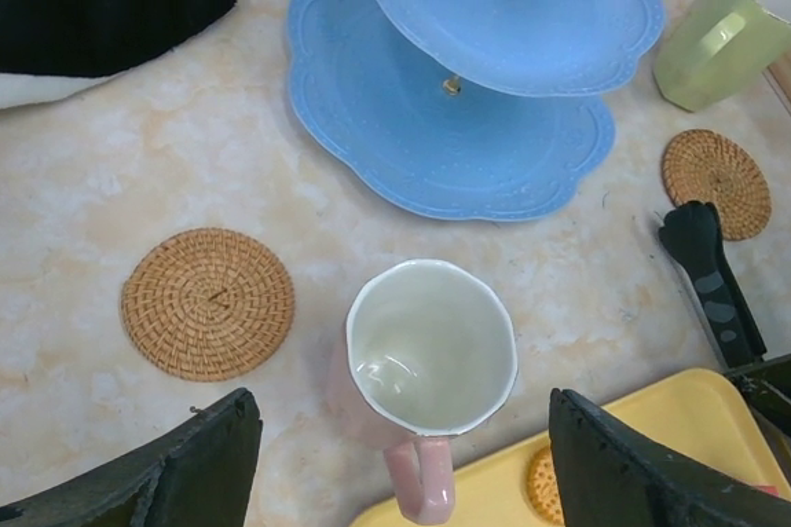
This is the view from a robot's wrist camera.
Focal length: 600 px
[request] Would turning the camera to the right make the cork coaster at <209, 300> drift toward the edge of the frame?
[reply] Yes
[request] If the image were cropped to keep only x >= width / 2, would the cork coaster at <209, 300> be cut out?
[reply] Yes
